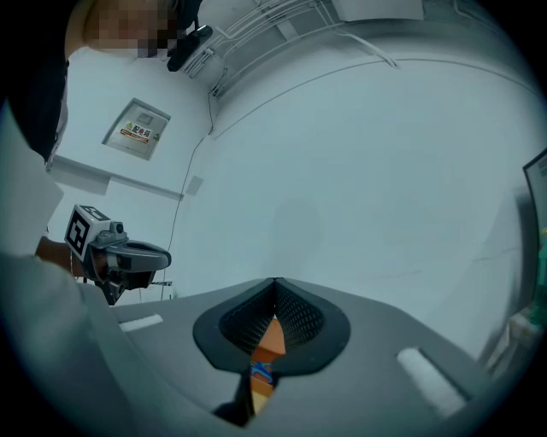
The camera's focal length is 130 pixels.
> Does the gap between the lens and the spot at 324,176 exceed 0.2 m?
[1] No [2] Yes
[2] Yes
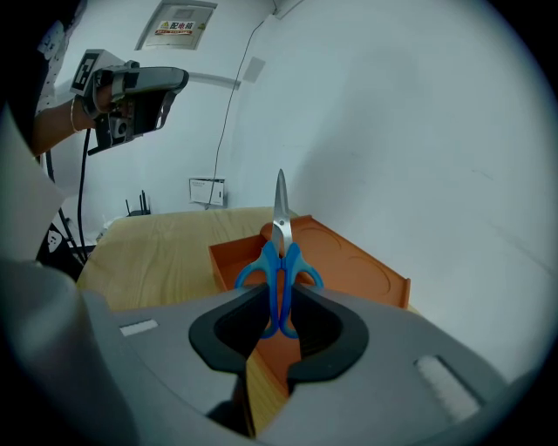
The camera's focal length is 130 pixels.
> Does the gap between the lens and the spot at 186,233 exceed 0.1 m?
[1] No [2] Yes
[2] Yes
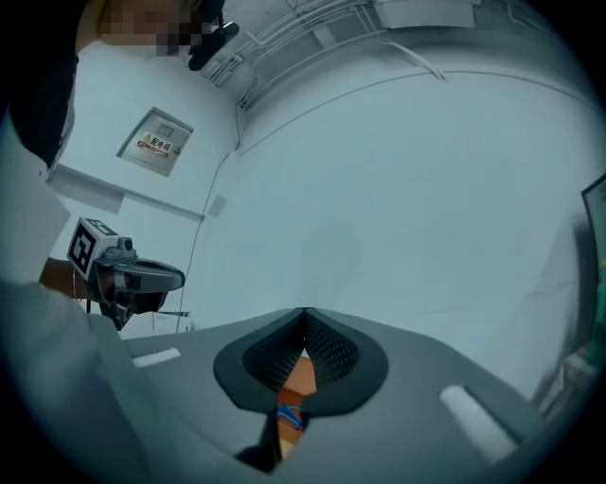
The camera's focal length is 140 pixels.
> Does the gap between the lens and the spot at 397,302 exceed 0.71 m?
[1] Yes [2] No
[2] No
